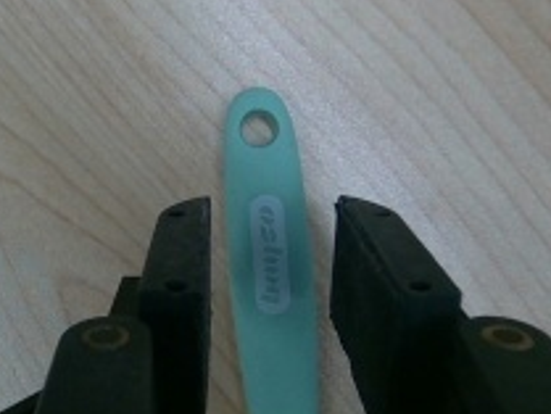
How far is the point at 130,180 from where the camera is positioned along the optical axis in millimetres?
125

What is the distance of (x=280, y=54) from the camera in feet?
0.41

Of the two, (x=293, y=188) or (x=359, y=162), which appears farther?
(x=359, y=162)

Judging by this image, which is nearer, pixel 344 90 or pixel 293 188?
pixel 293 188

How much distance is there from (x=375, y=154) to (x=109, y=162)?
5.9 centimetres

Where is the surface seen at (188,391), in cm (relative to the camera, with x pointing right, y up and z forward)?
(-1.2, -2.4, 7.5)

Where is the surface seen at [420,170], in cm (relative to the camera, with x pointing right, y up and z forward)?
(3.2, 0.8, 13.0)

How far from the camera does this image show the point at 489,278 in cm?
13.2

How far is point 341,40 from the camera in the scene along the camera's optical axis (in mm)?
127

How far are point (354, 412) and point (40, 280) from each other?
76 mm

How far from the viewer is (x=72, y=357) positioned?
64 mm

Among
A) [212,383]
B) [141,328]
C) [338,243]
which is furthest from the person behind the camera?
[212,383]

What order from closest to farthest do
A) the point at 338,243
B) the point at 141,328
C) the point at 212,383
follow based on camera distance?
the point at 141,328 → the point at 338,243 → the point at 212,383

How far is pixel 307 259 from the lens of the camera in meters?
0.10

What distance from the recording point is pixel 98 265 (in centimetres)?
12.5

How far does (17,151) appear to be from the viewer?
122 mm

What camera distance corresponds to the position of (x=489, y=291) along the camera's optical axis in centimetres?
13.2

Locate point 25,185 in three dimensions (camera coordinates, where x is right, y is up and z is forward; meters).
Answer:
(-0.055, 0.005, 0.123)

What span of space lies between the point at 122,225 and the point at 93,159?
16 millimetres

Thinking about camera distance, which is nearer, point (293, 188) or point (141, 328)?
point (141, 328)

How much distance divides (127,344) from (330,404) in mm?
70

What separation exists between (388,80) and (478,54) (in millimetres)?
21

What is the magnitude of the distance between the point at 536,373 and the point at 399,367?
0.054ft
